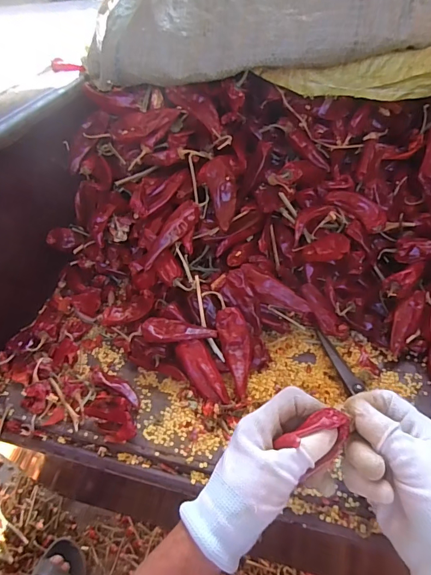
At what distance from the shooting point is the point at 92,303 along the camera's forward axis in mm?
504

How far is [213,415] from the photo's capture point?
0.39m

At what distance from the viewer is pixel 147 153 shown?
1.612 ft

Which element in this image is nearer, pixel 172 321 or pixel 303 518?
pixel 303 518

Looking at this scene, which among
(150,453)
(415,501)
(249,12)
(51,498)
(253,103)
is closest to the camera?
(415,501)

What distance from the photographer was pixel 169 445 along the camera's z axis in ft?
1.24

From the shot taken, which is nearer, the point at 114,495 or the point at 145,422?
the point at 145,422

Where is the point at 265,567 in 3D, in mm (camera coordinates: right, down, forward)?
(81, 452, 629)

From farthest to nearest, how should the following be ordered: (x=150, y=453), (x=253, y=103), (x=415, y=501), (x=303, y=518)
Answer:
1. (x=253, y=103)
2. (x=150, y=453)
3. (x=303, y=518)
4. (x=415, y=501)

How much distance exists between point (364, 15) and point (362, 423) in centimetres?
38.9

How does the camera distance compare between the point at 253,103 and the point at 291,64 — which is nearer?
the point at 291,64

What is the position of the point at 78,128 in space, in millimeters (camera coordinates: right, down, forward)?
(-183, -212, 522)

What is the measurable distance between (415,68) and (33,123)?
424 millimetres

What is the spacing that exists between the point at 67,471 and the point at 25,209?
0.54 metres

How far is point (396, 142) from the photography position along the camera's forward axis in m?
0.52

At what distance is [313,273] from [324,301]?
4.7cm

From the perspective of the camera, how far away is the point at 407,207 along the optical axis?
499 mm

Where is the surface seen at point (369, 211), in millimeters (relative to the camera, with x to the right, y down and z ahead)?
(185, -91, 469)

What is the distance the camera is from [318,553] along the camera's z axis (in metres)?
0.66

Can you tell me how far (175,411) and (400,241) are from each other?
32.1cm

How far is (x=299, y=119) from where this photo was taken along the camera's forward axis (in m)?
0.49

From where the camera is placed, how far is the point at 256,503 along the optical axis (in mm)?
263

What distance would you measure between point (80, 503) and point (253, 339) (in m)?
0.55
